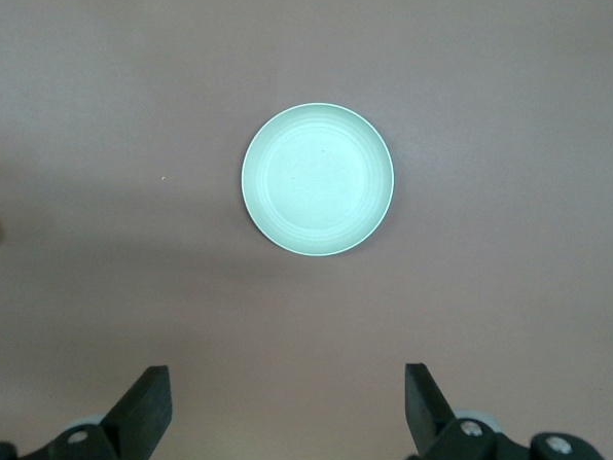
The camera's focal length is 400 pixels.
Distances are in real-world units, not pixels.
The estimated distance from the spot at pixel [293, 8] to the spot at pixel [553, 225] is 51.6 cm.
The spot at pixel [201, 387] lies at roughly 66.8 cm from the camera.
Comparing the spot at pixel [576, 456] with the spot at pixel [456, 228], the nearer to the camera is the spot at pixel [576, 456].
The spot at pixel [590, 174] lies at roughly 59.8 cm from the camera.
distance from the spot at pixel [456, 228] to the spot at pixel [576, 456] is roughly 55.6 cm
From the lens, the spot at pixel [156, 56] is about 59.0 cm away.
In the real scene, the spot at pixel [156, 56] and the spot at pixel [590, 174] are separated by 68.3 cm, point to point.
